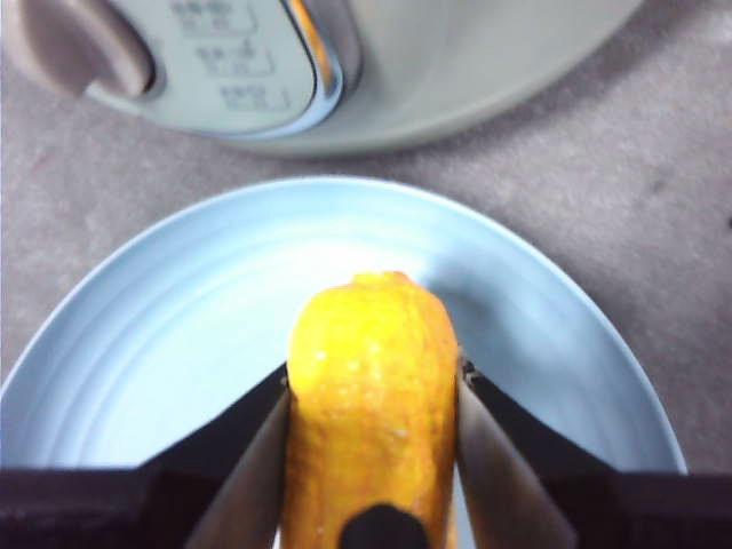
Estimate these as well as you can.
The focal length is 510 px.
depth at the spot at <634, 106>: 18 centimetres
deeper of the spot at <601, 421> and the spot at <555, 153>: the spot at <555, 153>
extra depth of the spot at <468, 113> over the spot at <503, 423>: 6 centimetres
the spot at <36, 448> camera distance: 17 centimetres
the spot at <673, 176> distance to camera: 17 centimetres
